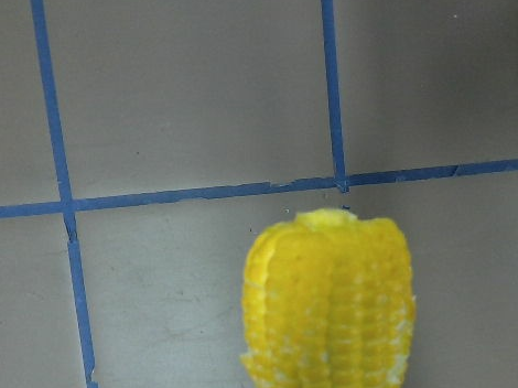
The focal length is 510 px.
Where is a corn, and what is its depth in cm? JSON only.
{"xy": [327, 290], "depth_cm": 13.4}
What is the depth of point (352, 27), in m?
0.436
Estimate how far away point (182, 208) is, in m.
0.448
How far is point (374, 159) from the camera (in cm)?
45.1
